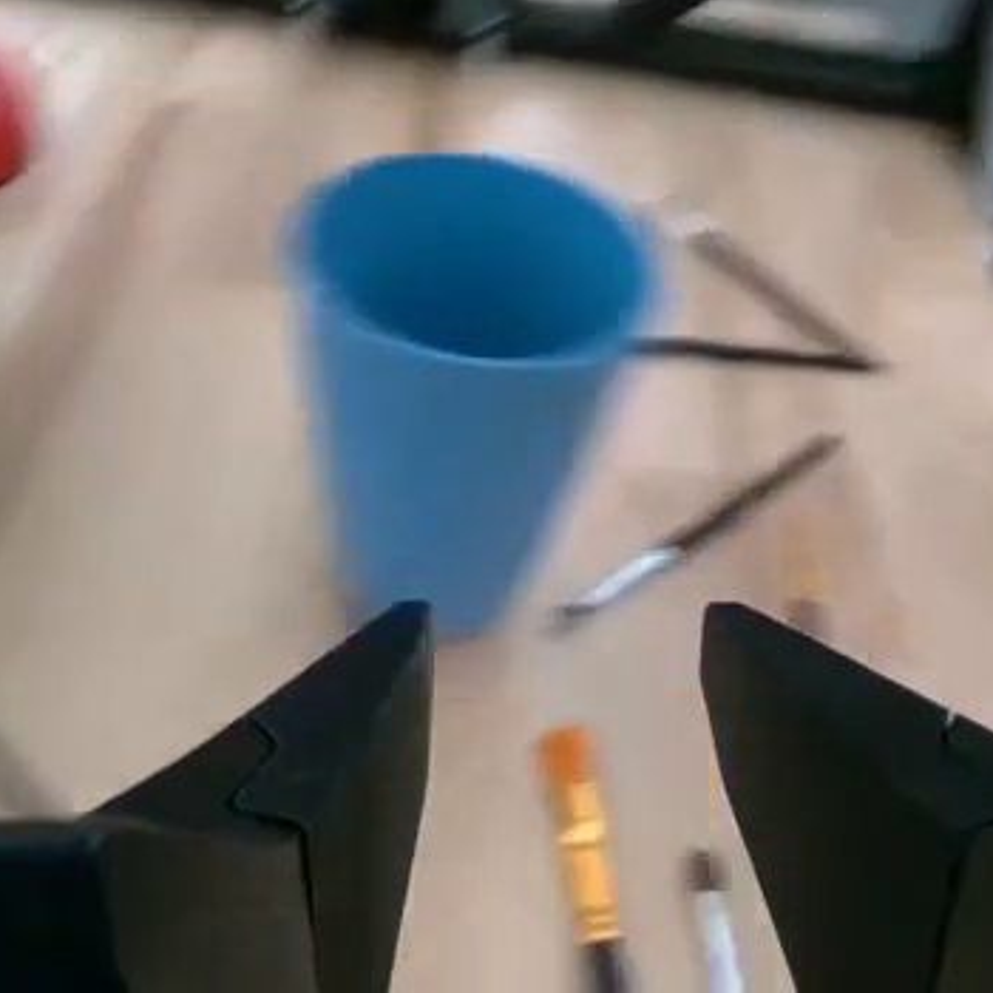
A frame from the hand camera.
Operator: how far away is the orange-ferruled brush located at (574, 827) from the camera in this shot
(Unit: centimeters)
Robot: ~24.7 cm
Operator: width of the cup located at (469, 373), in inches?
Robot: ~2.6 in
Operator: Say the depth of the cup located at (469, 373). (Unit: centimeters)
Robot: ~18.4 cm
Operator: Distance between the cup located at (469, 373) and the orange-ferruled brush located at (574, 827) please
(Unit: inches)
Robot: ~5.2 in
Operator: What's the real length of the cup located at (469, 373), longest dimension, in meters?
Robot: ~0.135 m
